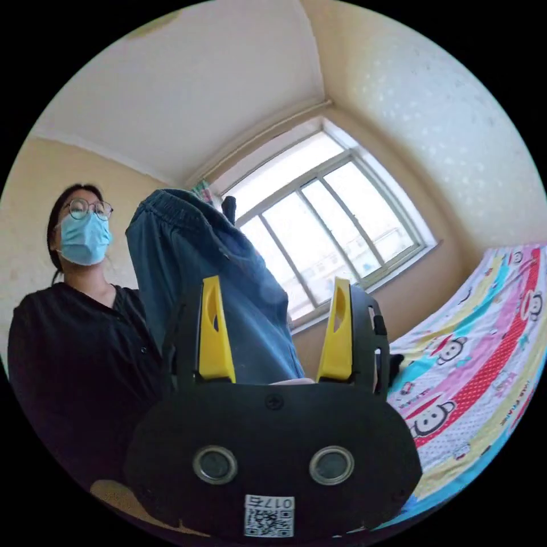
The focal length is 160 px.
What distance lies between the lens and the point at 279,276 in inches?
76.27

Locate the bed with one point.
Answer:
[484,365]

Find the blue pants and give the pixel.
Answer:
[200, 273]

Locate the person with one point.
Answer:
(73, 319)

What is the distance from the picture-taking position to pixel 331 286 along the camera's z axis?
1.741 m

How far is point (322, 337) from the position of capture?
5.030ft
